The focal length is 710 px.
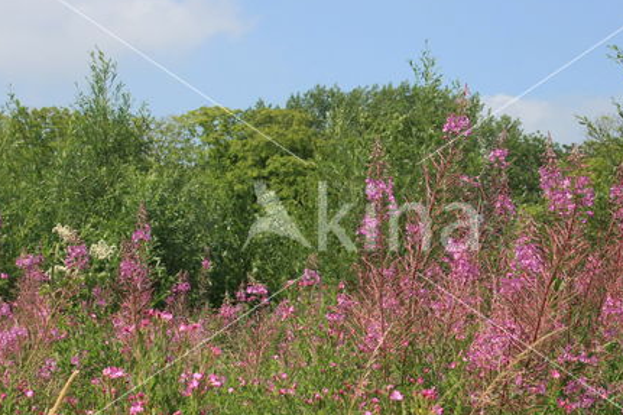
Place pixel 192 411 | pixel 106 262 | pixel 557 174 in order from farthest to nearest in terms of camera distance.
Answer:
1. pixel 106 262
2. pixel 557 174
3. pixel 192 411

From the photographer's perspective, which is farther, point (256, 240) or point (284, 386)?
point (256, 240)

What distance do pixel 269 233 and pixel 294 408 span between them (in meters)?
10.3

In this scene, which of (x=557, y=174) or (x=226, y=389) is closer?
(x=226, y=389)

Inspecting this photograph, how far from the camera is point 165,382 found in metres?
2.79

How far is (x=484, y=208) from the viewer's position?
5.53m

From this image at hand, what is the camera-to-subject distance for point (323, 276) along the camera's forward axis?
10.7 meters

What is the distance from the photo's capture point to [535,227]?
4.24 metres

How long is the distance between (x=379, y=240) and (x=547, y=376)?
3.88 ft

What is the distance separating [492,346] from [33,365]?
274 cm

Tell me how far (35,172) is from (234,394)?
1055 cm

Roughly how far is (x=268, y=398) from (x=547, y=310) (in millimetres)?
1703

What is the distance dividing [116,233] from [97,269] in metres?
0.73

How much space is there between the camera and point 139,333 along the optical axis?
120 inches

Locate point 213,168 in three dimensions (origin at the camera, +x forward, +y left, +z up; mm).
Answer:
(21175, 2870, 1143)

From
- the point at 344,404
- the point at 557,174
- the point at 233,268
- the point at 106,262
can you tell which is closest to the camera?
the point at 344,404

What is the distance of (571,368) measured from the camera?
3834mm

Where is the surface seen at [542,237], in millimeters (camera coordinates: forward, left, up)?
(3782, -1257, -165)

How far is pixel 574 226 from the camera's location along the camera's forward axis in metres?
3.51

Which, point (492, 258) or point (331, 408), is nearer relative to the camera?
point (331, 408)

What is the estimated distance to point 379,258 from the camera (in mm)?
4064

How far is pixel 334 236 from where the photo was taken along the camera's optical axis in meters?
11.4

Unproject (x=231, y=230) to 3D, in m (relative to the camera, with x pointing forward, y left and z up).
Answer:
(14.31, 1.57, -0.46)
